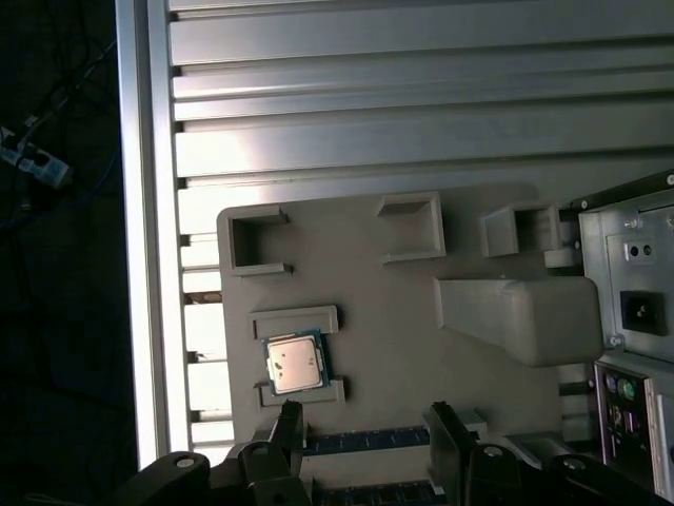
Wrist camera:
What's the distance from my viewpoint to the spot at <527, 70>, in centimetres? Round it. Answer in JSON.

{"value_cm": 29}

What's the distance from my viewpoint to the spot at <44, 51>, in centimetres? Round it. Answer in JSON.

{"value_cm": 113}

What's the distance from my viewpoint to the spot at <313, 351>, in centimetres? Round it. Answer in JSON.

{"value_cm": 26}

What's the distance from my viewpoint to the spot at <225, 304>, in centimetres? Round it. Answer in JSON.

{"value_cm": 28}

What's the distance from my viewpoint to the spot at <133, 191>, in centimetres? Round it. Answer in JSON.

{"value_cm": 28}

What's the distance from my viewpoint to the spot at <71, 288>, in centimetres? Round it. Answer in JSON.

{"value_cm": 110}

